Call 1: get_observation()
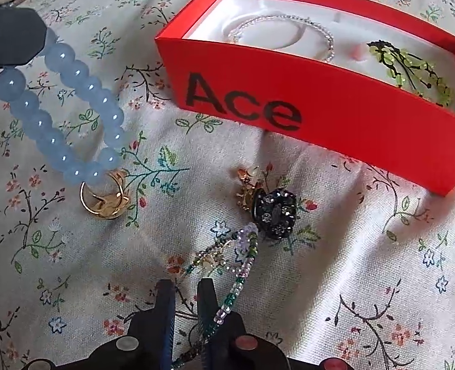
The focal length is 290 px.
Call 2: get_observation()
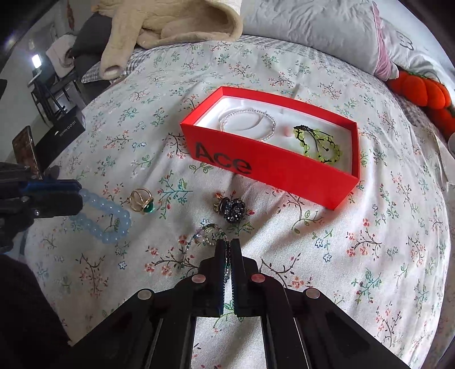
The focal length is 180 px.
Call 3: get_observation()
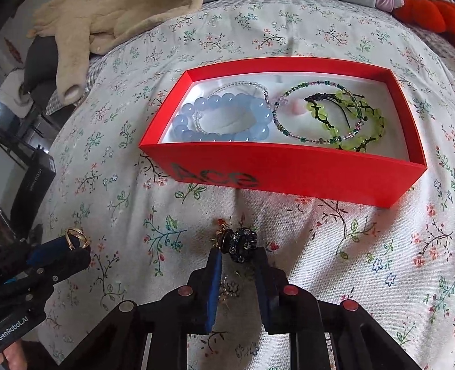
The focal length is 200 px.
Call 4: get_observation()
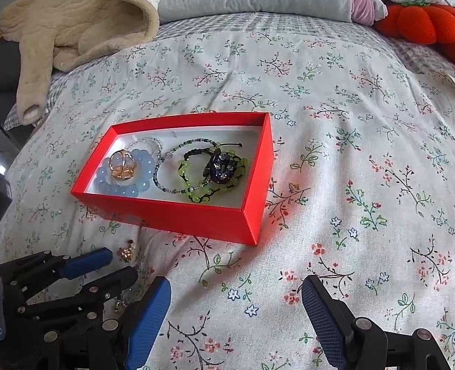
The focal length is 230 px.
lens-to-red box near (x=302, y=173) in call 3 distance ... 10.5 centimetres
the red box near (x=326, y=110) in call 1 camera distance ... 13.4 centimetres
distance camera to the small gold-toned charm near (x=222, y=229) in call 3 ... 14.3 centimetres
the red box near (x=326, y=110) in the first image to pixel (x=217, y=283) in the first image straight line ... 9.9 centimetres
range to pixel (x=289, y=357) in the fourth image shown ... 12.2 centimetres
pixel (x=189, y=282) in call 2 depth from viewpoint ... 7.5 centimetres
